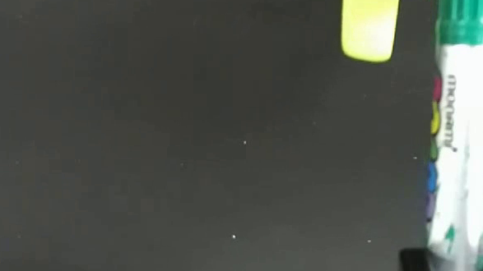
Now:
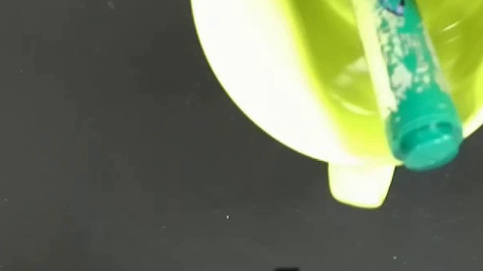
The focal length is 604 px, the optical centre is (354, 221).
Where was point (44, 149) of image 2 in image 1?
[53, 100]
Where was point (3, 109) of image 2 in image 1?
[7, 62]
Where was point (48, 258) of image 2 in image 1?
[67, 219]
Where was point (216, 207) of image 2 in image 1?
[234, 134]
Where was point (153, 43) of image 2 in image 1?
out of view
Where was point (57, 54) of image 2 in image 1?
out of view
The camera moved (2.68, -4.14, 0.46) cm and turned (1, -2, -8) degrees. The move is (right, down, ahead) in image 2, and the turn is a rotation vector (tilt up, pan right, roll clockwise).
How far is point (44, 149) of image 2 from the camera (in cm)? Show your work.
Same point in image 1: (53, 100)
Lens distortion: small
Corrected for the turn = (53, 100) rotated by (-1, 2, 8) degrees = (98, 74)
Parallax in y = 74 - 149 = -75 px
Pixels from centre = 74 - 221 = -147 px
Depth = (focal length * move down - pixels from centre * move ahead) / parallax = (604 * (-4.14) - (-147) * 0.46) / (-75) = (-2500.56 - (-67.62)) / (-75) = -2432.94 / (-75) = 32.4 cm
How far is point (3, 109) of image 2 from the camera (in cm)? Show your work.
Same point in image 1: (7, 62)
Lens distortion: small
Corrected for the turn = (7, 62) rotated by (-1, 2, 8) degrees = (60, 32)
Parallax in y = 32 - 109 = -77 px
Pixels from centre = 32 - 221 = -189 px
Depth = (focal length * move down - pixels from centre * move ahead) / parallax = (604 * (-4.14) - (-189) * 0.46) / (-77) = (-2500.56 - (-86.94)) / (-77) = -2413.62 / (-77) = 31.3 cm
